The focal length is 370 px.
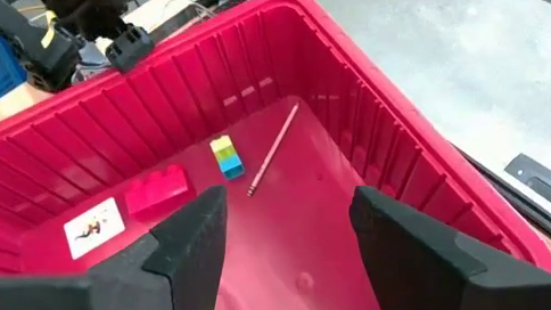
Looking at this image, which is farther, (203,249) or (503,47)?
(503,47)

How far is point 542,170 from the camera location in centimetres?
83.1

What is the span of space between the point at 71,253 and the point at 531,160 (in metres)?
0.933

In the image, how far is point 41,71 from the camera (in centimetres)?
55.6

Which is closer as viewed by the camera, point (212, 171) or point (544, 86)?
point (212, 171)

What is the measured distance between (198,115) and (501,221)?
38.1cm

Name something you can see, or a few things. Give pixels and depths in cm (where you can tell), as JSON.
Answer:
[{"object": "red bin", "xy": [434, 193]}, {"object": "red block", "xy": [157, 189], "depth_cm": 52.7}]

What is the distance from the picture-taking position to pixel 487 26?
5.470 feet

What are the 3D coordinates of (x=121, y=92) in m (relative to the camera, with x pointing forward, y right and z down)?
(0.421, -0.181, -0.073)

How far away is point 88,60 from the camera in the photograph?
661mm

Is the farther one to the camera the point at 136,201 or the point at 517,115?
the point at 517,115

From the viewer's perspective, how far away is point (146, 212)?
1.724 feet

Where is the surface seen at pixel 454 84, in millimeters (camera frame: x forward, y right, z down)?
(1551, 742, -293)

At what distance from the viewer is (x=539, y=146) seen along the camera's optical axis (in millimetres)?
1389

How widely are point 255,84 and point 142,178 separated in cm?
22.0

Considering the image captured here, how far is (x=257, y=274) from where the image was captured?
0.475 m

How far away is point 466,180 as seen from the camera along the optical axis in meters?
0.284

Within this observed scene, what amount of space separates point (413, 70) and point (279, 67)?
1271 millimetres
